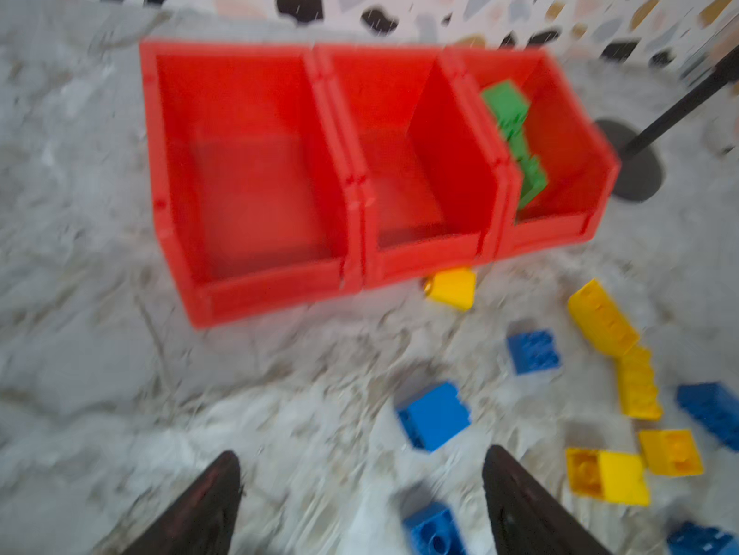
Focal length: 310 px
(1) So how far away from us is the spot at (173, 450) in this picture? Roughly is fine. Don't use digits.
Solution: Nineteen centimetres.
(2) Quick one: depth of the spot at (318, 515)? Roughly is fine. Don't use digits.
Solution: Twenty centimetres.
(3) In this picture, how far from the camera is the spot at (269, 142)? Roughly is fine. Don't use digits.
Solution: Thirty centimetres.
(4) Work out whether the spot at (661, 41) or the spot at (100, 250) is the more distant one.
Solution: The spot at (661, 41).
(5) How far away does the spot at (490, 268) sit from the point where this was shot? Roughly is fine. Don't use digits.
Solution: Thirty-one centimetres.
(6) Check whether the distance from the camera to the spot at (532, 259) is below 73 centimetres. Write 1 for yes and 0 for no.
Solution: 1
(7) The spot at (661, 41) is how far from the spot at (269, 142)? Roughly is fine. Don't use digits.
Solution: Sixty-four centimetres.
